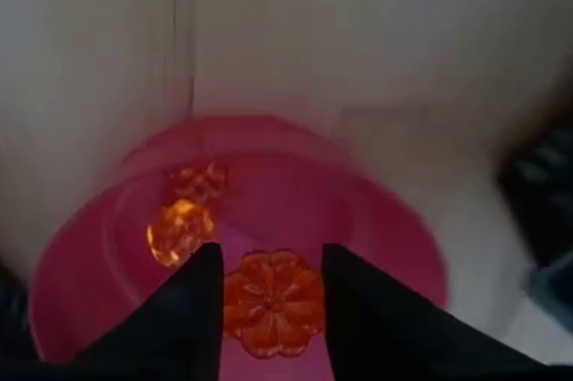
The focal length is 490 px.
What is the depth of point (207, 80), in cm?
14.6
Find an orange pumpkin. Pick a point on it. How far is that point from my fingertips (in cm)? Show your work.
Where the fingertips would meet: at (263, 263), depth ≈ 10.9 cm
Orange pumpkin: at (272, 304), depth ≈ 9.7 cm
Ahead = object depth − fingertip depth = 9.7 − 10.9 = -1.2 cm
Right of the fingertips ≈ 0.1 cm
Down from the fingertips ≈ 0.6 cm
Total distance = √(ahead² + right² + down²) = √((-1.2)² + 0.1² + 0.6²) = 1.3 cm
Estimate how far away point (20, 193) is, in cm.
16.4
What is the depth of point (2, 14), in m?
0.133
